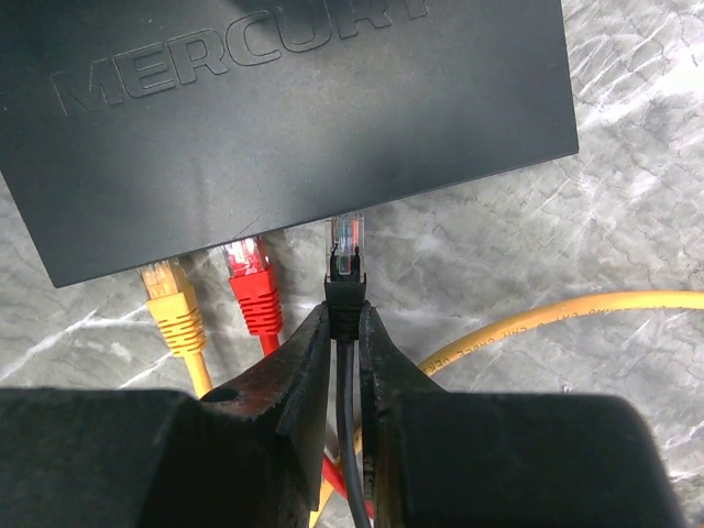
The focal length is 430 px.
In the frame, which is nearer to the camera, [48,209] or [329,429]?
[48,209]

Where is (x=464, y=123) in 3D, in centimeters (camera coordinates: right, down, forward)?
(2.8, -3.7, 11.7)

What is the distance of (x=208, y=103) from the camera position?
11.5 centimetres

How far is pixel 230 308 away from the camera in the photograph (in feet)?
0.520

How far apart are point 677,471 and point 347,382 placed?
147 millimetres

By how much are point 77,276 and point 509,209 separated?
13.9 centimetres

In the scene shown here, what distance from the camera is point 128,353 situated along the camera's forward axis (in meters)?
0.164

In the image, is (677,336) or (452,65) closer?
(452,65)

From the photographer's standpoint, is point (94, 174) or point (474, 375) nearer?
point (94, 174)

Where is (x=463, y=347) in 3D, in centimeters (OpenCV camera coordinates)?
(3.8, 3.2, 16.1)

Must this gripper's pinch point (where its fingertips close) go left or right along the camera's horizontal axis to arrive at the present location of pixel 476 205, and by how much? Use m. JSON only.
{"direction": "right", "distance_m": 0.045}

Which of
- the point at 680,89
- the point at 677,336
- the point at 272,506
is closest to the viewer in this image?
the point at 272,506

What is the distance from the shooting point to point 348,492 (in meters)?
0.154

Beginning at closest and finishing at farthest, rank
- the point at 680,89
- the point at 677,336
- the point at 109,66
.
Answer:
the point at 109,66 < the point at 680,89 < the point at 677,336

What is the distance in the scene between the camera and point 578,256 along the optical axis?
15.3 centimetres

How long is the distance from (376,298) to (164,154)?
0.083 meters

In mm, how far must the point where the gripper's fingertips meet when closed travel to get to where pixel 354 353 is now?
19

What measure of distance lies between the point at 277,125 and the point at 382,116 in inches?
1.12

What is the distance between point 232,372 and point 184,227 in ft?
0.219

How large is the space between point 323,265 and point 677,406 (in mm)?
151

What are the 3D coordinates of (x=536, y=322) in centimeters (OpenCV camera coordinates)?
(6.5, 2.3, 15.9)

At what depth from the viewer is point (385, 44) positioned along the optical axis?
0.112 m

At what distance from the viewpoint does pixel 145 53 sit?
11.2 cm

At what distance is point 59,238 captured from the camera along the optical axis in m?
0.124

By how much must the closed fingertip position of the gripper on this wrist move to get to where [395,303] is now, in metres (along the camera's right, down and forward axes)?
(0.018, -0.003, 0.009)

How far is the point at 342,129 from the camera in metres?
0.117

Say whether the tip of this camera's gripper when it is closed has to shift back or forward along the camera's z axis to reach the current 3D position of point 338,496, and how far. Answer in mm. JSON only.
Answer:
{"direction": "forward", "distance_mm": 32}
